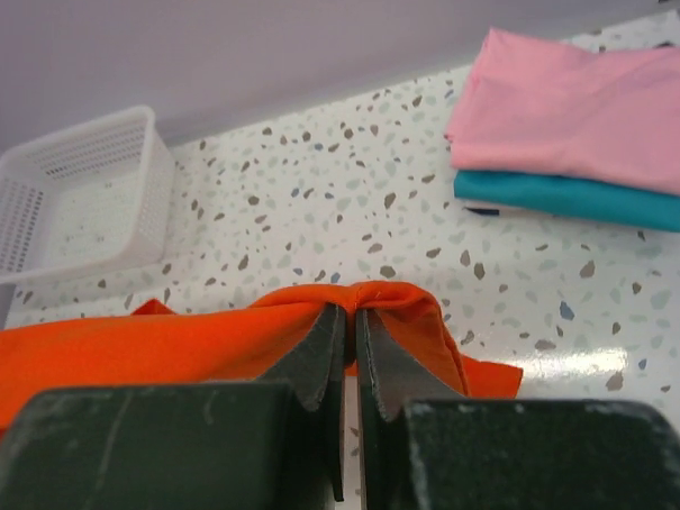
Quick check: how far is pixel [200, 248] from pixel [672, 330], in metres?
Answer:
0.612
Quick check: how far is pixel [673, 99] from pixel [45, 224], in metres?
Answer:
0.973
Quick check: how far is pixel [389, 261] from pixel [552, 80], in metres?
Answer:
0.283
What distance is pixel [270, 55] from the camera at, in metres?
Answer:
0.649
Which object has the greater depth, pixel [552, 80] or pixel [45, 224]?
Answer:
pixel [45, 224]
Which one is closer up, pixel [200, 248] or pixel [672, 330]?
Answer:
pixel [672, 330]
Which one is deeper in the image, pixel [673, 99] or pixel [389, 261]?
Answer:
pixel [389, 261]
